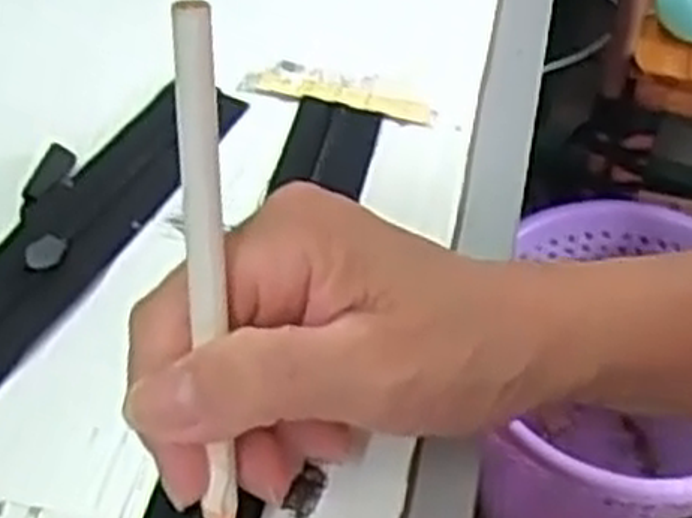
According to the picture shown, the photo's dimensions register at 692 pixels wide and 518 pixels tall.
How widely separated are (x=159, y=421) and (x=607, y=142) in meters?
0.74

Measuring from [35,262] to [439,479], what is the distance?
0.461 ft

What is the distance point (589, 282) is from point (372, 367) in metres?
0.08

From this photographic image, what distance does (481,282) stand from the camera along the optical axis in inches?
12.20

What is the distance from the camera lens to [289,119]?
42.0cm

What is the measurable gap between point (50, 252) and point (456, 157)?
0.14 metres

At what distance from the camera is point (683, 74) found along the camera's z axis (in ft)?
2.91

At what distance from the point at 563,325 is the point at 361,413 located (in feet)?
0.22

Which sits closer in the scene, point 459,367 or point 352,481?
point 459,367

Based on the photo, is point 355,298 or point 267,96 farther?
point 267,96

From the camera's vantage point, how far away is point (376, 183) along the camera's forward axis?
0.42 m

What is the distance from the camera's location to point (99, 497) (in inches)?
12.89

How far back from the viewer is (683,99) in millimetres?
902

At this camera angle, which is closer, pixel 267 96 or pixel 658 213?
pixel 267 96

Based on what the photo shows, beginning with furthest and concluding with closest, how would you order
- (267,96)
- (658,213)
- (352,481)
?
(658,213) > (267,96) > (352,481)

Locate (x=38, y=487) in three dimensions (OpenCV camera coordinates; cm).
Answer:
(-8.5, 6.3, 32.8)

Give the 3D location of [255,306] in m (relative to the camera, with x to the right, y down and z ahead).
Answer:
(-0.022, 0.012, 0.289)

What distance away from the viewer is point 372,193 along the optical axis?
425 millimetres

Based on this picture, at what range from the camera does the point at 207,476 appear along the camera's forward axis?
0.29 metres

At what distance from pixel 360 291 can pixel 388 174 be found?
0.451 feet

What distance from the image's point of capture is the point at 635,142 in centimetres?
95.1

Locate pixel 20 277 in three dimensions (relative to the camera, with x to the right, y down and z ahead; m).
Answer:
(-0.099, 0.006, 0.361)

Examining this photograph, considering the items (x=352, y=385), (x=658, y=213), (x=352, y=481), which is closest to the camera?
(x=352, y=385)
